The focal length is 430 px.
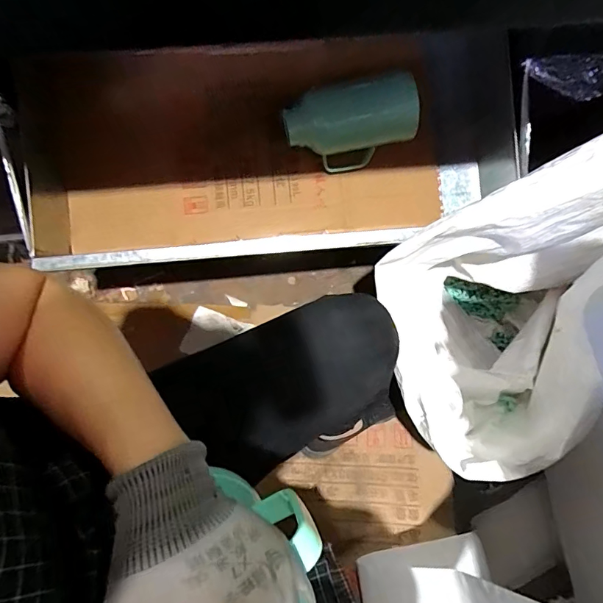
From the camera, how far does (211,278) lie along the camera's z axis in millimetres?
926

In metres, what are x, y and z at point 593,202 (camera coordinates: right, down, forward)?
(0.418, -0.142, 0.610)

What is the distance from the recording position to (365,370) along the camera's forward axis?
426 mm

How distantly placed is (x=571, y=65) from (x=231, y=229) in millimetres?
618

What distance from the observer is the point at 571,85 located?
68.4cm

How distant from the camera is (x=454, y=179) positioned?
83.9 centimetres

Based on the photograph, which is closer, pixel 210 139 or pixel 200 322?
pixel 210 139

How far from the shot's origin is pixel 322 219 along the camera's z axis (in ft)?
2.710

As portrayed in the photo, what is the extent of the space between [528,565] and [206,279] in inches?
35.39

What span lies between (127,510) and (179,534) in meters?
0.034

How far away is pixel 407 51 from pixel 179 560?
79.2 centimetres

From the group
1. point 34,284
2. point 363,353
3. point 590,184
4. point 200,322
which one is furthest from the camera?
point 200,322

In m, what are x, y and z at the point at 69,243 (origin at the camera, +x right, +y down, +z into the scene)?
(-0.411, -0.104, 0.770)

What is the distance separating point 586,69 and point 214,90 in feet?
1.931

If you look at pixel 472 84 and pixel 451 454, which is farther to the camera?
pixel 472 84

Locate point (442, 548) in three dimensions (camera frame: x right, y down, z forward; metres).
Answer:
(0.241, 0.423, 0.736)

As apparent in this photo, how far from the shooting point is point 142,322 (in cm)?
90.1

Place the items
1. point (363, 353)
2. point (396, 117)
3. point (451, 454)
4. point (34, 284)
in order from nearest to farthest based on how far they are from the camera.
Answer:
point (34, 284) → point (363, 353) → point (451, 454) → point (396, 117)

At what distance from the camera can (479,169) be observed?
848 millimetres

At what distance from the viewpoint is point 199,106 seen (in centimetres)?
74.1

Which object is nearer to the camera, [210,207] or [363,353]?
[363,353]

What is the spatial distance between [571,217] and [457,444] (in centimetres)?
38.9

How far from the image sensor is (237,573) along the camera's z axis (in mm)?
227
